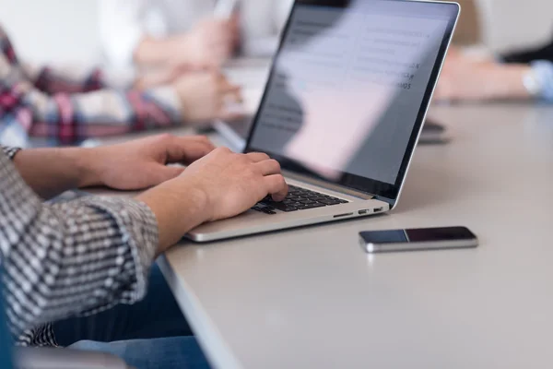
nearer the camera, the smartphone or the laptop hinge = smartphone
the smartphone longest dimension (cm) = 11.0
